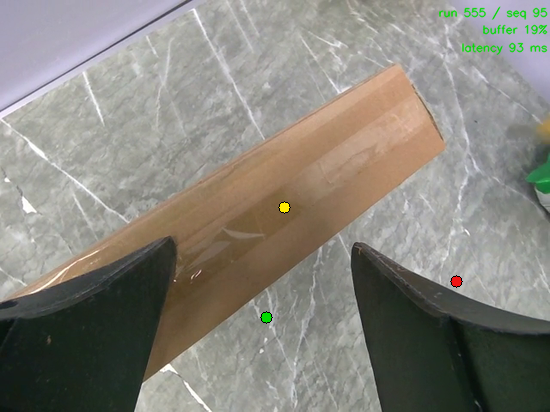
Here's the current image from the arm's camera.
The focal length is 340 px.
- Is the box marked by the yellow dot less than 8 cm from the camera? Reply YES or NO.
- NO.
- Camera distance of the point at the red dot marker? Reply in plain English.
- Its depth is about 38.6 cm.
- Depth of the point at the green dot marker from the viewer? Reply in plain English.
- It's roughly 33.5 cm from the lens.
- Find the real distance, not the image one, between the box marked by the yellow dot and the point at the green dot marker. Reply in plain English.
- Roughly 20.3 cm.
